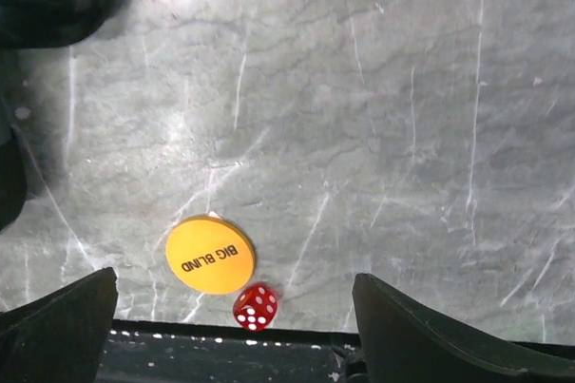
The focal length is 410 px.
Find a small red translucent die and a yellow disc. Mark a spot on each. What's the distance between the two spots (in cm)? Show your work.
Small red translucent die: at (257, 301), depth ≈ 21.3 cm
Yellow disc: at (209, 249), depth ≈ 21.4 cm
Offset across the image ≈ 3.6 cm
Depth offset = 21.4 - 21.3 = 0.1 cm
Total distance = √(offset across the image² + depth offset²) = √(3.6² + 0.1²) = 3.6 cm
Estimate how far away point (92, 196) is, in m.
0.217
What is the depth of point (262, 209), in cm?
19.9
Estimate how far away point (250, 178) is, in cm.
19.2
